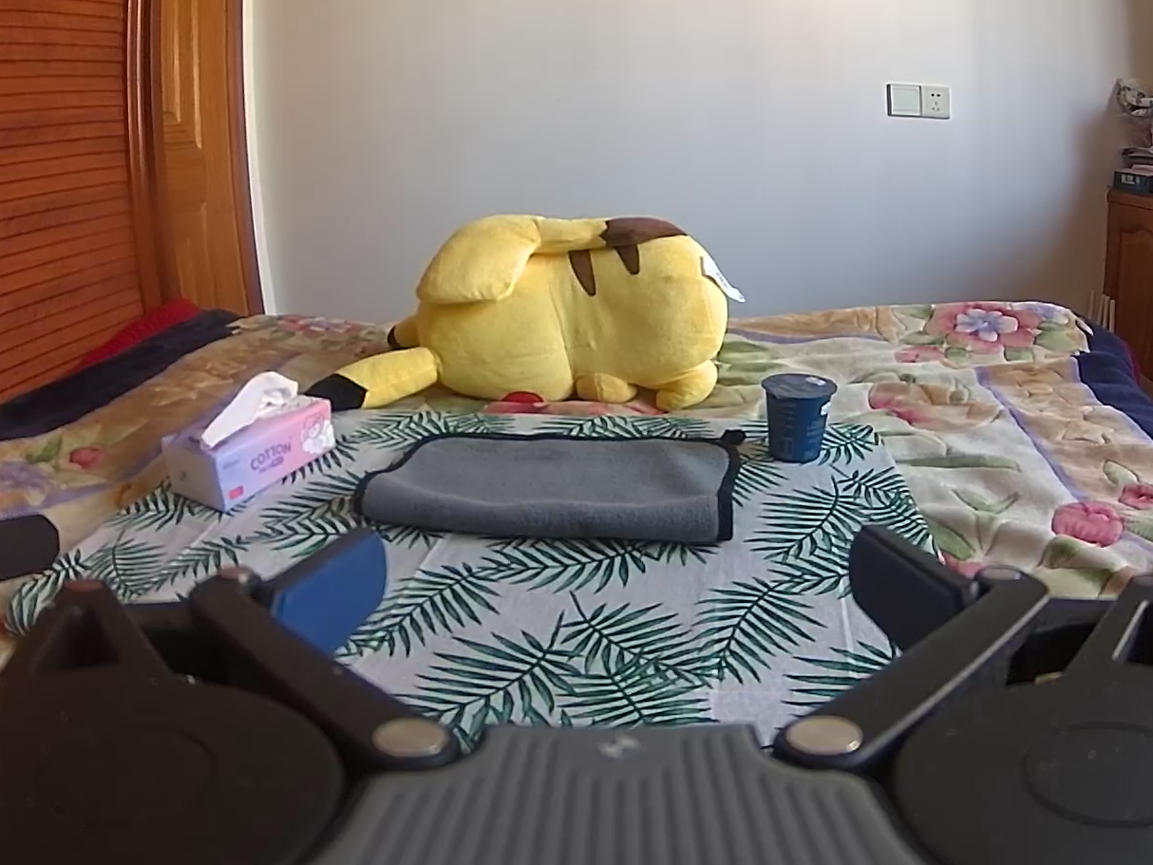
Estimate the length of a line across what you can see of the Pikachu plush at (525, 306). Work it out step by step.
Actual size ≈ 20.9 cm
Edges: (525, 391), (526, 215)
Size in pixels = √((526 − 525)² + (391 − 215)²) = 176 px
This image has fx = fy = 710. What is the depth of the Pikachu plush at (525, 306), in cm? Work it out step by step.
Depth = focal length × actual size ÷ size in pixels = 710 × 20.9 ÷ 176 = 84.3 cm
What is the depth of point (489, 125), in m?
1.728
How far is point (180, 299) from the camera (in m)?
0.977
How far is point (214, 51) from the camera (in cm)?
160.7
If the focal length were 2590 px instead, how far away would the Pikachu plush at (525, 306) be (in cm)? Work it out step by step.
Depth = focal length × actual size ÷ size in pixels = 2590 × 20.9 ÷ 176 = 307.6 cm
